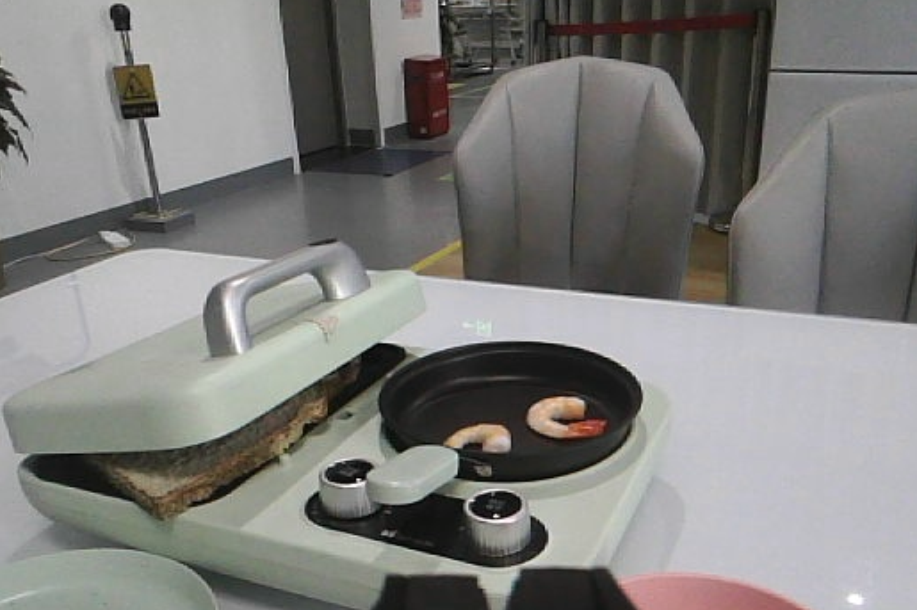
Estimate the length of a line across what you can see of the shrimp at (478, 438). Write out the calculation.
Physical size ≈ 3.9 cm
Edges: (447, 438), (510, 438)
Size in pixels = 510 - 447 = 63 px
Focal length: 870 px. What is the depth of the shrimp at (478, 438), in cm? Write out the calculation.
Distance from the camera = focal length × physical size / size in pixels = 870 × 3.9 / 63 = 53.9 cm
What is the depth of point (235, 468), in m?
0.485
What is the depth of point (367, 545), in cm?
43.4
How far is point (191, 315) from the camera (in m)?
0.934
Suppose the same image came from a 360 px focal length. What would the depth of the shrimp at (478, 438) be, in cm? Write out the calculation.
Distance from the camera = focal length × physical size / size in pixels = 360 × 3.9 / 63 = 22.3 cm
